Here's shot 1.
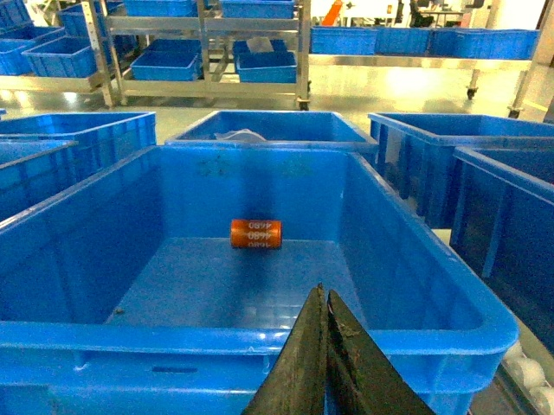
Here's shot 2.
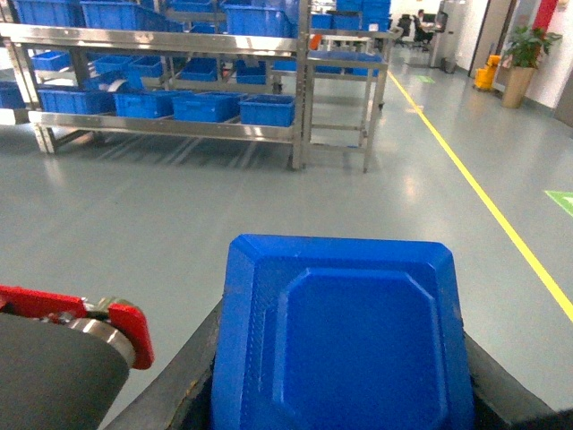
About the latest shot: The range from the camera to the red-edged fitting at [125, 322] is 39.5 centimetres.
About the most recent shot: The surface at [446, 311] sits 6.5 centimetres from the camera.
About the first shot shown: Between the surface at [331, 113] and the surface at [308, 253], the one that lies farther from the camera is the surface at [331, 113].
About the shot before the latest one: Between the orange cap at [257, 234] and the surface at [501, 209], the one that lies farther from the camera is the orange cap at [257, 234].
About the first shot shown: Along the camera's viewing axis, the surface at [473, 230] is 51.9 centimetres out.
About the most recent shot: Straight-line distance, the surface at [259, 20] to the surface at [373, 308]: 242.0 centimetres.
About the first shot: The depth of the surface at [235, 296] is 45.4 centimetres.
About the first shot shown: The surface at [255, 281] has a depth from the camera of 48.4 centimetres.
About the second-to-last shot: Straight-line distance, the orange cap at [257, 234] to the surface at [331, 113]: 55.4 centimetres.
